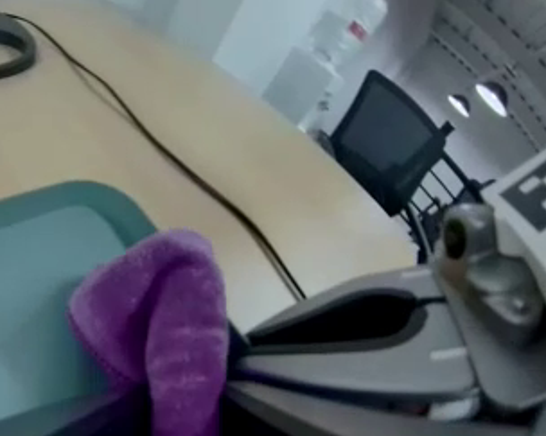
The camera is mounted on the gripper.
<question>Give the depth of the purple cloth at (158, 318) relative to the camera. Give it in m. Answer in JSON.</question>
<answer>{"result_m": 0.094}</answer>
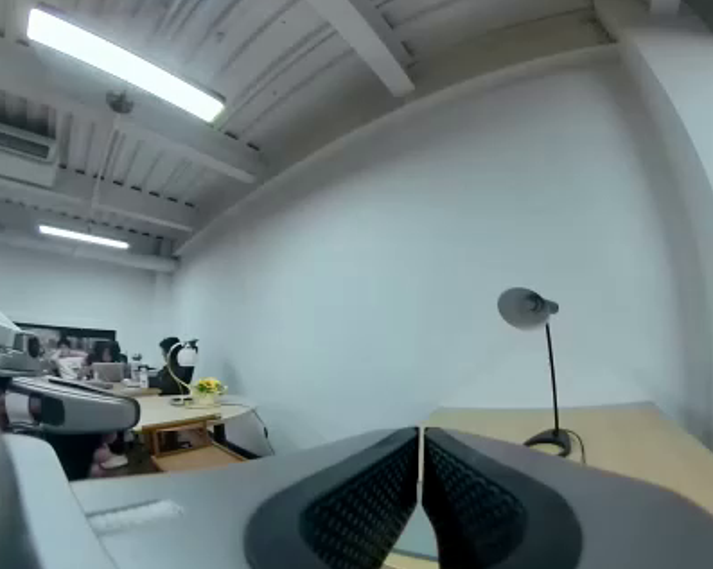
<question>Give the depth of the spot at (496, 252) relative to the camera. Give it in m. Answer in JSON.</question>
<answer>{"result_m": 1.058}</answer>
